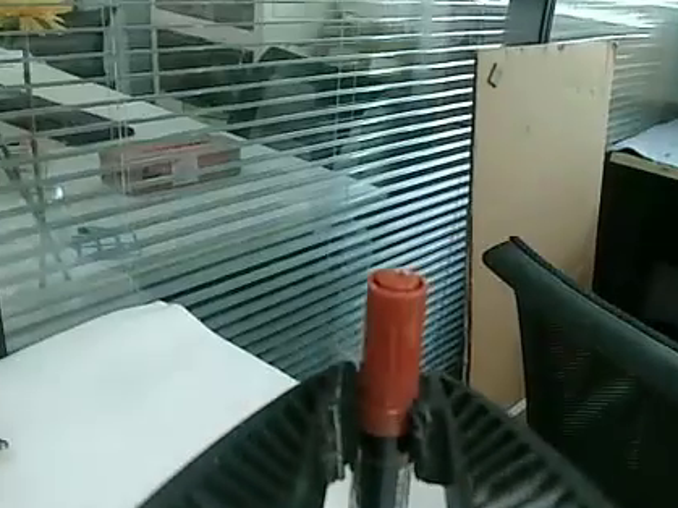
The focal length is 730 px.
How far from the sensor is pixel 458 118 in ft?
3.76

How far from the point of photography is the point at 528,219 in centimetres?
127.0

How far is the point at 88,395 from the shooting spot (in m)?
0.67

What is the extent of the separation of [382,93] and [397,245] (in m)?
0.25

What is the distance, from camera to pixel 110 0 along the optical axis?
2.297 feet

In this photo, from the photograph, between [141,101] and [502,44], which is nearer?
[141,101]

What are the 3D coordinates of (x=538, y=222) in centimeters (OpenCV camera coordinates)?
(36.2, -5.8, 130.2)

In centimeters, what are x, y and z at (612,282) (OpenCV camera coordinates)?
(65.2, 6.7, 168.5)

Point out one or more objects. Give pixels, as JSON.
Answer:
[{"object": "marker", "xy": [392, 322]}]

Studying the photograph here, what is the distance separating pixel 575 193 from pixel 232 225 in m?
0.75

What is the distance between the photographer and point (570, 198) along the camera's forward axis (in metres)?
1.36

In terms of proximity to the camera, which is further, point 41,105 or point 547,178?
point 547,178

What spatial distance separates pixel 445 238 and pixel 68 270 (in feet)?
2.03

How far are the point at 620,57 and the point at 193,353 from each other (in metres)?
1.16

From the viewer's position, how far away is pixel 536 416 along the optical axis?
0.66 m

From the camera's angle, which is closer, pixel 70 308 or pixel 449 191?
pixel 70 308

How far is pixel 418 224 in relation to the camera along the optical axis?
45.41 inches

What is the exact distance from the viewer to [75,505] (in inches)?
21.86
